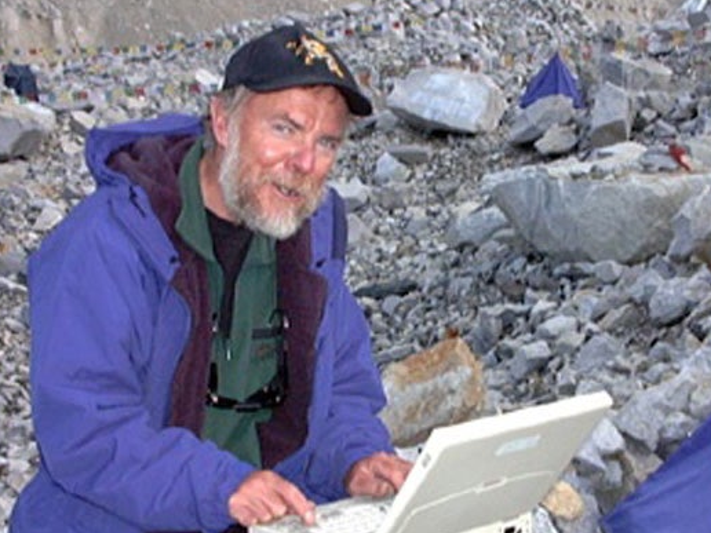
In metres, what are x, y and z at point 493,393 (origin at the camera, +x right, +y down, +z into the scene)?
(0.71, 0.65, 6.90)

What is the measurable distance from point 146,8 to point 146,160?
21.4 m

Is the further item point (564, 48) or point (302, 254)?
point (564, 48)

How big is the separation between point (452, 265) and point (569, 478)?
193 inches

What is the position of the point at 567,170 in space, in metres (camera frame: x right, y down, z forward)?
(1.40, -0.64, 8.88)

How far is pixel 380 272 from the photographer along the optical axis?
391 inches

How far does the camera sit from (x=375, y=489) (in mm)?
2678

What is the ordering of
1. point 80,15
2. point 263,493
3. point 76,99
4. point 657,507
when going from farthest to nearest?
point 80,15
point 76,99
point 657,507
point 263,493

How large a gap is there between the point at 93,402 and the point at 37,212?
936cm

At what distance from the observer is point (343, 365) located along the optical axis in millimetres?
3004

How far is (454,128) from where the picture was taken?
1301 centimetres

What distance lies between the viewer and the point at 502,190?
884 cm

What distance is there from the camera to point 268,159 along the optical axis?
2.70 m

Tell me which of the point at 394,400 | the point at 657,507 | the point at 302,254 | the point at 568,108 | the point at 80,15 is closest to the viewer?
the point at 302,254

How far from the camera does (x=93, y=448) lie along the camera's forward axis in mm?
2381

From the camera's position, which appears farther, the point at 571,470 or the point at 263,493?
the point at 571,470

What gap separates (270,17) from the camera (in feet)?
77.2

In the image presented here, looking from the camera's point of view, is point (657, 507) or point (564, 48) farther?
point (564, 48)

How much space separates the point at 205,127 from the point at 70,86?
1409cm

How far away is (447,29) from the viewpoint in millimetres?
18386

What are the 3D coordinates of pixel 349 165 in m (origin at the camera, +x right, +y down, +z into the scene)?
(-0.06, -0.96, 12.93)

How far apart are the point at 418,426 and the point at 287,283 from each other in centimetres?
258

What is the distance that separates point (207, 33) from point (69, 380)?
19.6 m
